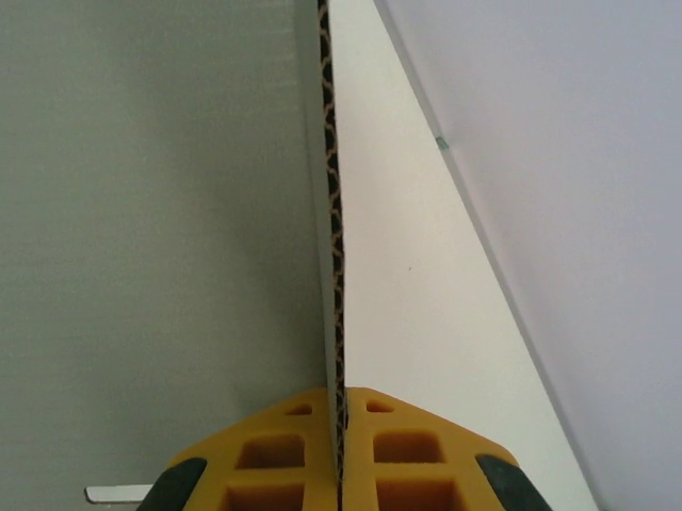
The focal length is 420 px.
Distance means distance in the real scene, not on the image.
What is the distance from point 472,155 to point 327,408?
424 millimetres

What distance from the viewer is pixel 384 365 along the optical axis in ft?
1.143

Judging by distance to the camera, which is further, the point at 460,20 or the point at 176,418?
the point at 460,20

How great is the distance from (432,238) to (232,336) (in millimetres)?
340

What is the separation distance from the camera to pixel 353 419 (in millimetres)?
76

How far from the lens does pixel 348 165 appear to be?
35.9 centimetres

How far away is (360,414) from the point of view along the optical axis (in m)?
0.078

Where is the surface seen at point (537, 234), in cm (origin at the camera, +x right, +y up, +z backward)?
(20.6, 2.1, -44.0)

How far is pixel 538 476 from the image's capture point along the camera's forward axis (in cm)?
46.4

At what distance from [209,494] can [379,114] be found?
1.244ft

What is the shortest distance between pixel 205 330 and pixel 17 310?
0.043 m

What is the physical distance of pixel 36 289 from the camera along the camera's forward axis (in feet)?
0.306

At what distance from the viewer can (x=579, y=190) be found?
0.387 metres

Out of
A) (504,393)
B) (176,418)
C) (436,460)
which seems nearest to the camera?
(436,460)

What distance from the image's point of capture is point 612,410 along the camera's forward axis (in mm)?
460

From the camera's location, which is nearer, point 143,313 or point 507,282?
point 143,313

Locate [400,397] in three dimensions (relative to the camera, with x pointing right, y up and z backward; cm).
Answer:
(4.9, -12.2, -35.4)

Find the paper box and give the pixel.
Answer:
[160,214]
